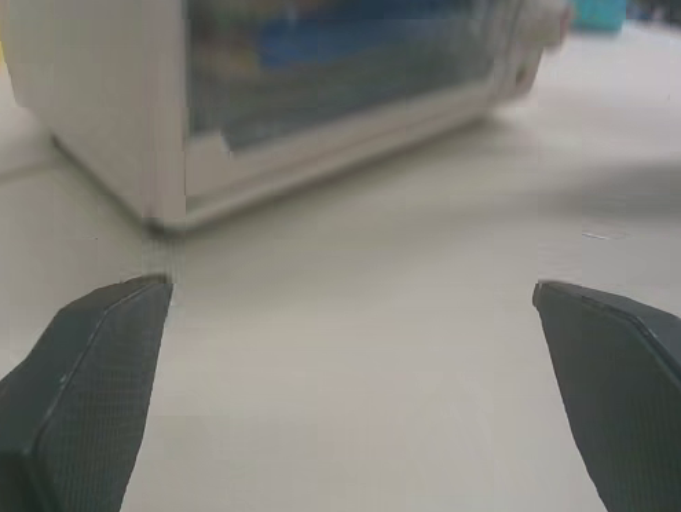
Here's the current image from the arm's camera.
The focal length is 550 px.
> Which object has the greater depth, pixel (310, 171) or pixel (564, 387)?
pixel (310, 171)
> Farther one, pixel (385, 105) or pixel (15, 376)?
pixel (385, 105)
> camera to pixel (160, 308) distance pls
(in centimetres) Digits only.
9.3
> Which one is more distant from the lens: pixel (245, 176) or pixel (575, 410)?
pixel (245, 176)
